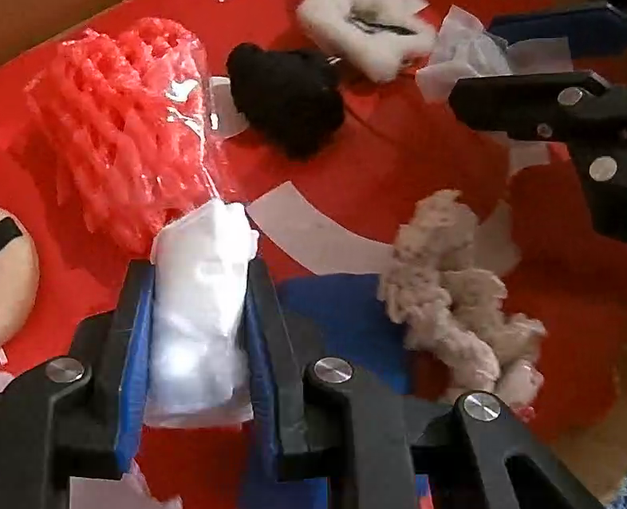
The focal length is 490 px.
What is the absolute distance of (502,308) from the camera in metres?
0.164

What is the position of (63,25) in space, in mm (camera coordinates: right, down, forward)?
(-108, -99, 178)

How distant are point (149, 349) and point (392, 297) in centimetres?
6.9

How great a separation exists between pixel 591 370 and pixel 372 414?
0.411ft

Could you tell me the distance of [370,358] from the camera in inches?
5.47

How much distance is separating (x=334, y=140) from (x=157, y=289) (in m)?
0.098

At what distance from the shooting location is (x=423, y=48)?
7.53 inches

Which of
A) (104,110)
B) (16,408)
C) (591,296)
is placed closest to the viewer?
(16,408)

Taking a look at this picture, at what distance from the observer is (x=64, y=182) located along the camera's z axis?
0.442ft

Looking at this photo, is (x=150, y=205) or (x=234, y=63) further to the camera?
(x=234, y=63)

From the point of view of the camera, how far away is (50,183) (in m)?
0.158

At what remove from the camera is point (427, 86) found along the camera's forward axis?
151 mm

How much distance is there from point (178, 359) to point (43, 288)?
79mm

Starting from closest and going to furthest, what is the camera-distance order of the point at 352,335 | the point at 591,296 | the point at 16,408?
the point at 16,408
the point at 352,335
the point at 591,296

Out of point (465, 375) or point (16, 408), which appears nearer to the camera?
point (16, 408)

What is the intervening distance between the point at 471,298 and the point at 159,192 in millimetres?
96

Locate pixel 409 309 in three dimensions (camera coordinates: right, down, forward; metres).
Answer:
(0.027, 0.016, 0.136)

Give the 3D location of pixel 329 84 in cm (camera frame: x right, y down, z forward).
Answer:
(0.6, -5.6, 15.8)

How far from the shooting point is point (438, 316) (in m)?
0.136

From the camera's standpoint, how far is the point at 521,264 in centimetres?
17.0

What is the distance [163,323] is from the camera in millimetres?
102

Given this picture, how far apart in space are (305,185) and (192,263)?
73mm
